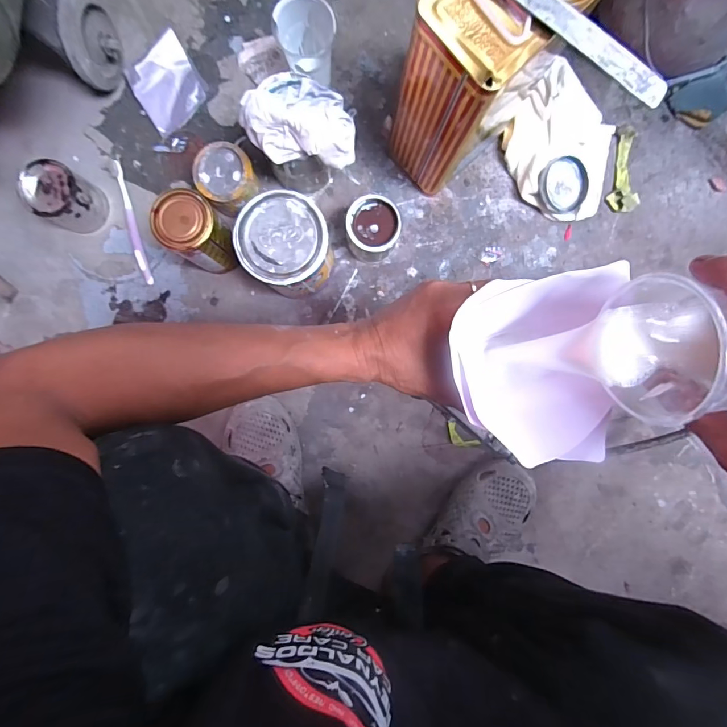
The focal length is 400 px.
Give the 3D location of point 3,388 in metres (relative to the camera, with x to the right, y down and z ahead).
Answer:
(-0.178, 0.012, 0.197)

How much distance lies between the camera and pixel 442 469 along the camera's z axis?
0.608 meters

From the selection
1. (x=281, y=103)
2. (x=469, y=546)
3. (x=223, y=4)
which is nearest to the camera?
(x=281, y=103)

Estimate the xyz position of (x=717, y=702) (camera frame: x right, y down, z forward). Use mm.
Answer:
(182, 174, 205)

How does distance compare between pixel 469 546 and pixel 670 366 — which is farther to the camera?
pixel 469 546

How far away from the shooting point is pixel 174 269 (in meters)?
0.596

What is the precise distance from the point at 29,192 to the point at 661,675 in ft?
2.549

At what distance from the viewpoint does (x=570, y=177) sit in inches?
23.05

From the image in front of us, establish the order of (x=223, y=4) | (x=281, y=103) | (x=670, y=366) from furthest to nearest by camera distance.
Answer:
1. (x=223, y=4)
2. (x=281, y=103)
3. (x=670, y=366)

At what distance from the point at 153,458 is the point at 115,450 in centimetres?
2.0

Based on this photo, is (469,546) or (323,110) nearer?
(323,110)

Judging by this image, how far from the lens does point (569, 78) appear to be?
546 mm

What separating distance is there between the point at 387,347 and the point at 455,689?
22.1 centimetres

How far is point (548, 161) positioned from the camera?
0.565 metres

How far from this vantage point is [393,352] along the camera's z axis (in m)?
0.297

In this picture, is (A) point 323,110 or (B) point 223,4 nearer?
(A) point 323,110

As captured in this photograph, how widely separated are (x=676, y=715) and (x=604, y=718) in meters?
0.034

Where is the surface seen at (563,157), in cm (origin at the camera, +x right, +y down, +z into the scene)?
(28.6, -29.5, 57.3)

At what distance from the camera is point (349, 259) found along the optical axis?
59.8 cm

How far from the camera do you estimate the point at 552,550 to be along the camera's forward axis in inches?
24.02

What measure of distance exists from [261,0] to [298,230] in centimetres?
40.7

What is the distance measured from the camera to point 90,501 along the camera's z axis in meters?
0.170

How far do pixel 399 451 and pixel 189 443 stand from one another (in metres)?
0.410
